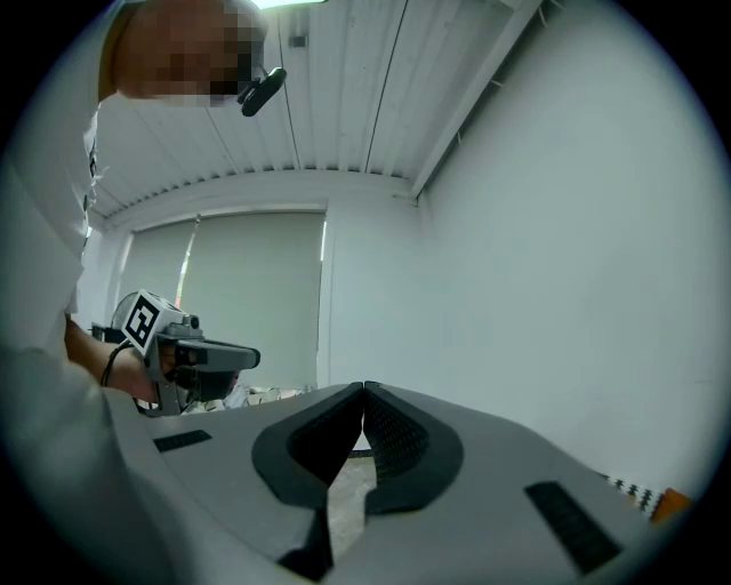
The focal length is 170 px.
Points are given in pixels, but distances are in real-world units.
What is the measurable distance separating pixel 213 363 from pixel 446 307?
1.587 meters

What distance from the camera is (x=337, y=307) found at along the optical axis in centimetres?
144.0

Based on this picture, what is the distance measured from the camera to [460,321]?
1260 mm

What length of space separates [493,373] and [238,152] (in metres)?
2.980

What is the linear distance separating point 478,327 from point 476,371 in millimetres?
317

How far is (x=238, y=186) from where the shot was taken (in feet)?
5.059

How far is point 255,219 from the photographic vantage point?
1581 millimetres

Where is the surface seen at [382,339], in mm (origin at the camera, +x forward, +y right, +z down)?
(1451, 138, 417)

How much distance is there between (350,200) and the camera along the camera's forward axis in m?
1.712

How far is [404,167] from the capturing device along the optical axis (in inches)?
67.27

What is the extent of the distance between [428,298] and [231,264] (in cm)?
198.8

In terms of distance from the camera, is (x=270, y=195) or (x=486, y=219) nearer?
(x=486, y=219)

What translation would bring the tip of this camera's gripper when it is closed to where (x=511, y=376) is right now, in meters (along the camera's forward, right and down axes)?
(0.647, 0.834, 0.431)

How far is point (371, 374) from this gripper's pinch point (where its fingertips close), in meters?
1.420

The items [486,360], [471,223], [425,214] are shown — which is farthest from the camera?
[425,214]

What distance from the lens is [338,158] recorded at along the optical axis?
157.7 centimetres

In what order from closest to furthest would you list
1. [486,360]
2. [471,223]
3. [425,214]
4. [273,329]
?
[486,360]
[471,223]
[273,329]
[425,214]

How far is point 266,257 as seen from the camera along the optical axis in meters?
1.526

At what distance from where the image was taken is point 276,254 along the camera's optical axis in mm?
1550

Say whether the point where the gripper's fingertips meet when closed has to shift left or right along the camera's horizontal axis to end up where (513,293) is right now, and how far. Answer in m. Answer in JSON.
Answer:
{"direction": "right", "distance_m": 0.858}

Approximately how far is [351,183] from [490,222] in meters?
1.465

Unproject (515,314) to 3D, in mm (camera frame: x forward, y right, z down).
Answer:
(794, 848, 131)

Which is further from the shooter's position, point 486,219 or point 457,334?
point 457,334

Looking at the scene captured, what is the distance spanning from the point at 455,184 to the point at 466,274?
33.85 inches

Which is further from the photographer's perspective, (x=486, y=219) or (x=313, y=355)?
(x=313, y=355)

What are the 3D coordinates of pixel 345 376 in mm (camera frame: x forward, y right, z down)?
(1325, -168, 696)

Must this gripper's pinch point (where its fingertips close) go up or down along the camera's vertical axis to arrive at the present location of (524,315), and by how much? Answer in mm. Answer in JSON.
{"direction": "down", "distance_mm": 78}
